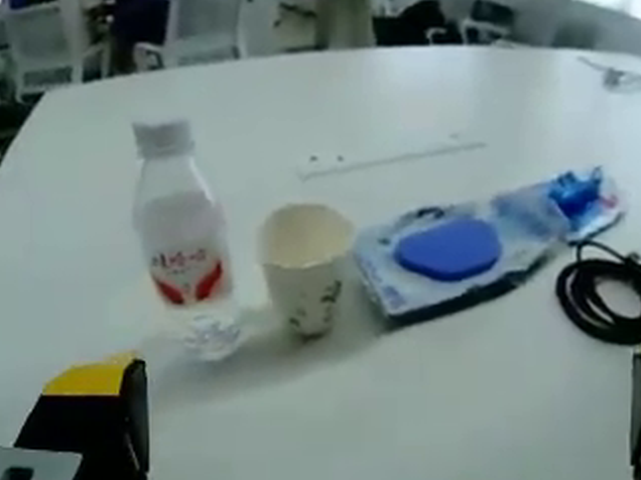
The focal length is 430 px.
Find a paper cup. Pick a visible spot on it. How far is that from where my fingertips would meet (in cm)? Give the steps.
Where the fingertips would meet: at (367, 346), depth ≈ 12.4 cm
Paper cup: at (305, 267), depth ≈ 25.9 cm
Ahead = object depth − fingertip depth = 25.9 − 12.4 = 13.5 cm
Right of the fingertips ≈ -4.1 cm
Down from the fingertips ≈ 0.3 cm
Distance = √(ahead² + right² + down²) = √(13.5² + (-4.1)² + 0.3²) = 14.1 cm
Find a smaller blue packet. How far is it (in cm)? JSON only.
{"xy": [575, 196], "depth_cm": 46.3}
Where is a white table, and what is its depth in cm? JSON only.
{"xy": [494, 109], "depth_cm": 78.1}
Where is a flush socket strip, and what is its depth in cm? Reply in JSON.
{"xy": [383, 162], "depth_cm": 56.0}
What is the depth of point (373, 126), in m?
0.665
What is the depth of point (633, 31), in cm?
218.9
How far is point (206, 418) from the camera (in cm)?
23.2
